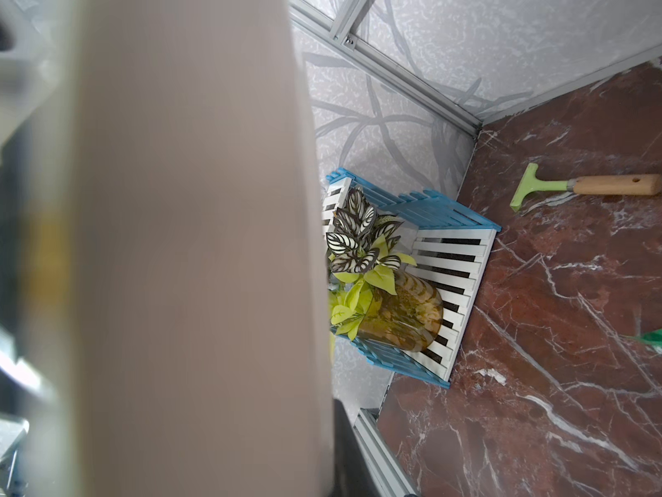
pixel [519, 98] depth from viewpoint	59.7 centimetres
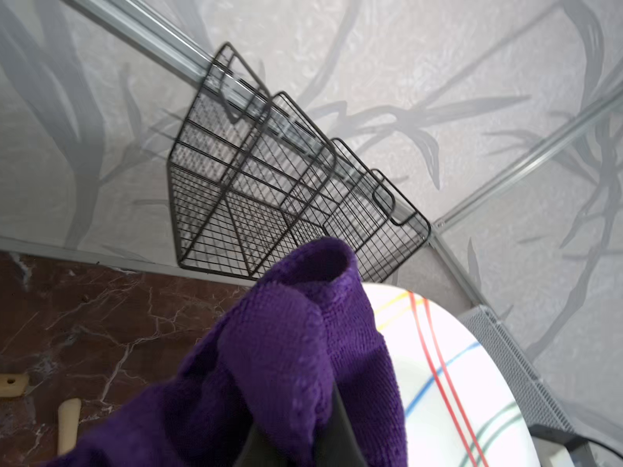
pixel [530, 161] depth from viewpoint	70.8 centimetres
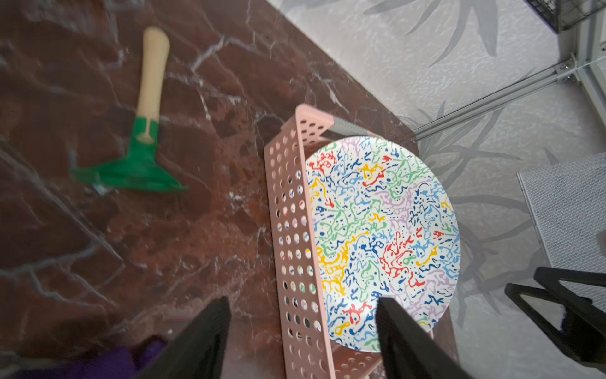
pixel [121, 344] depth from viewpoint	15.7 centimetres
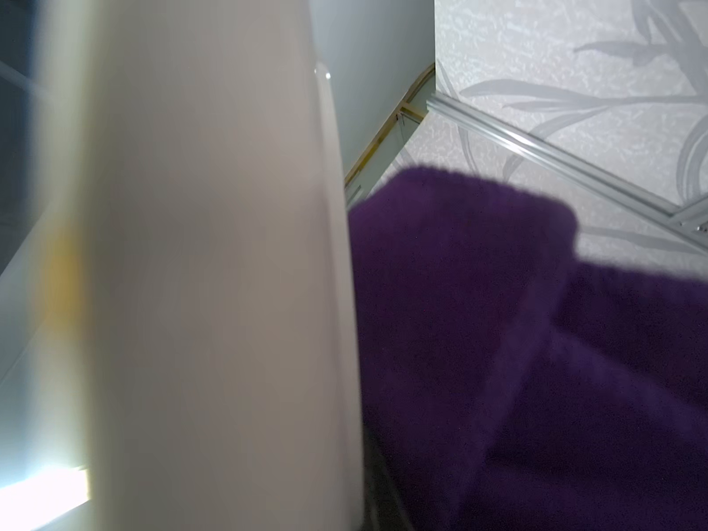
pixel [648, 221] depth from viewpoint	60.6 centimetres
